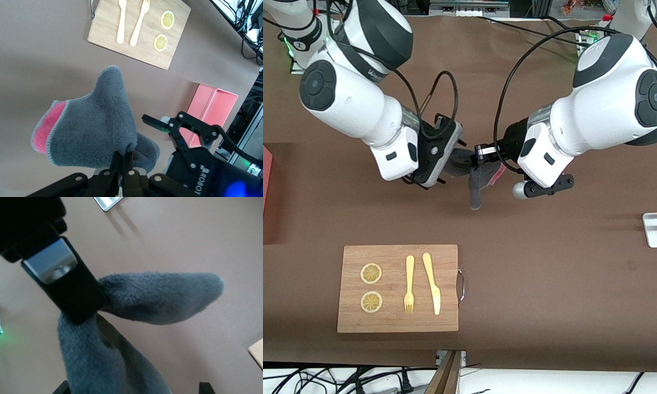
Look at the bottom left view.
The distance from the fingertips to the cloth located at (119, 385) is 4.3 cm.
